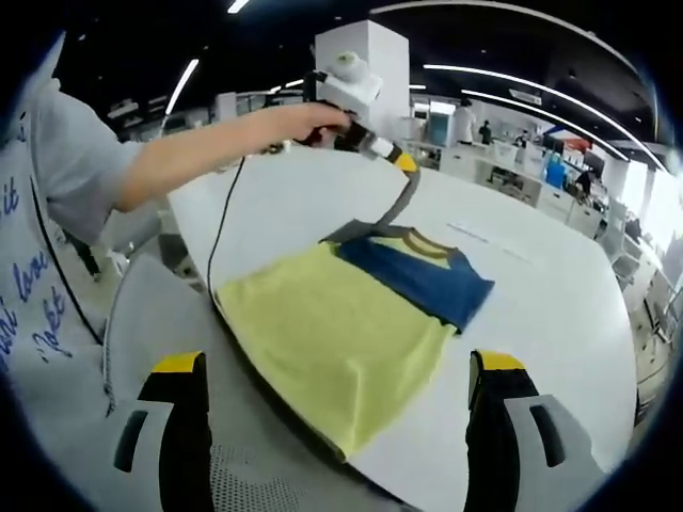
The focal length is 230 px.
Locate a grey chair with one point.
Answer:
[139,320]

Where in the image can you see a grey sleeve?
[397, 207]

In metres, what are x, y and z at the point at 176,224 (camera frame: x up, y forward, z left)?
(0.112, 0.627, 0.553)

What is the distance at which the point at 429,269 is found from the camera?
0.413 m

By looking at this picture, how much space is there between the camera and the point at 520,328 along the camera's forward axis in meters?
0.280

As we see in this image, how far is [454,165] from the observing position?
6.838 ft

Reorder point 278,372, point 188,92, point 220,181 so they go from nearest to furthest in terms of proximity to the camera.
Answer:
point 278,372
point 220,181
point 188,92

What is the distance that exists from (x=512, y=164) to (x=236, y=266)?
2502 millimetres

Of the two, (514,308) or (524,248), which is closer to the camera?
(514,308)

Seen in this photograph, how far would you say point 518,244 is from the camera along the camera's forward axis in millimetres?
490

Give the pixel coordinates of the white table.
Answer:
(544,309)

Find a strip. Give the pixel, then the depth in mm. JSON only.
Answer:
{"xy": [486, 240], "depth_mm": 508}

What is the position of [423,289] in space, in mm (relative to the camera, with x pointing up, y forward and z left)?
(-56, 368, -147)

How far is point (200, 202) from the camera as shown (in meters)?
0.774

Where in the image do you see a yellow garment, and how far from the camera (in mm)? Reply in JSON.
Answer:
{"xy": [331, 346], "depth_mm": 285}

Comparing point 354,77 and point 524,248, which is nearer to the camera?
point 354,77

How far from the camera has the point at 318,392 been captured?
228 millimetres

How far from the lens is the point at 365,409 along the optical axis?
0.678ft

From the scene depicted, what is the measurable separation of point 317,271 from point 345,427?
27.6cm

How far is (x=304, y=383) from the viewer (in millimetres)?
238

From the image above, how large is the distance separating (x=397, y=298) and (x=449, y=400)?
0.186m

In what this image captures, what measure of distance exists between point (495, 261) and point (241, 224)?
661mm
